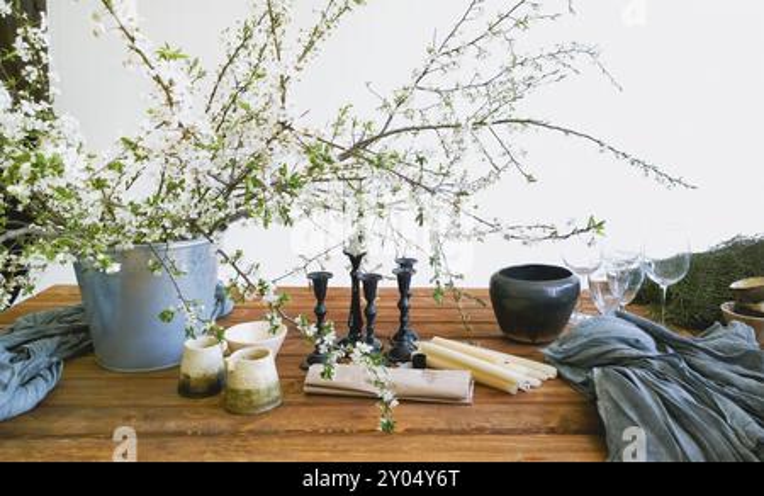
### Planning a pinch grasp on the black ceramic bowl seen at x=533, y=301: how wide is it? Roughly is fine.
16 cm

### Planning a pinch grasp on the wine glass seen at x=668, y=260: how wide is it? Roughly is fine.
9 cm

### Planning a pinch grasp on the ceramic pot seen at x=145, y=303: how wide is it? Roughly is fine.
27 cm

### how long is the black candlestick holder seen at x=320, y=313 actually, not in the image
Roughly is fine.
18 cm

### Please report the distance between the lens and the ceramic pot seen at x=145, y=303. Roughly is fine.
149 cm

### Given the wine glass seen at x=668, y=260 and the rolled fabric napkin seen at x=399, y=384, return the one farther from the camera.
the wine glass

